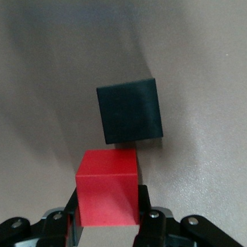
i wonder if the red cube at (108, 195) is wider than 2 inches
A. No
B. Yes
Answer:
A. No
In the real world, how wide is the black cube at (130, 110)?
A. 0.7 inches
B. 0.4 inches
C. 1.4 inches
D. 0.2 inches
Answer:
C. 1.4 inches
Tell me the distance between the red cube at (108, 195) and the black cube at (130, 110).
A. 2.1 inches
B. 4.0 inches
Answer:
A. 2.1 inches
